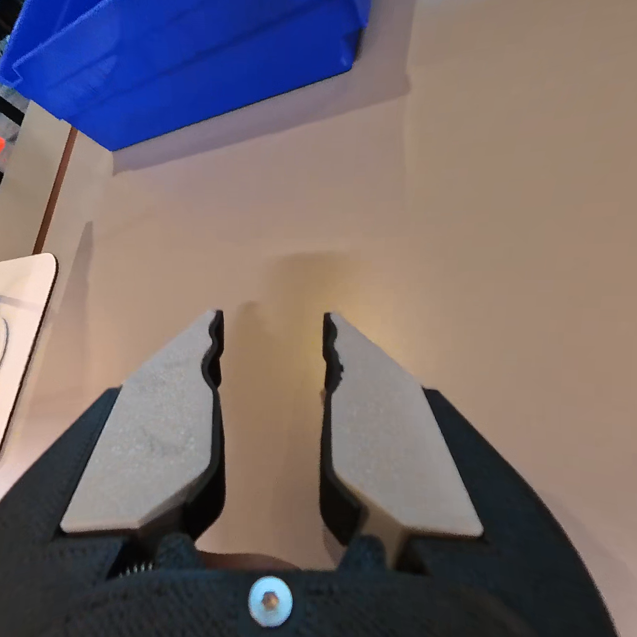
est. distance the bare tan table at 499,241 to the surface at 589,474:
10 cm
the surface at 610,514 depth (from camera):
14 cm
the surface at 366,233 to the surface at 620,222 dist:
11 cm
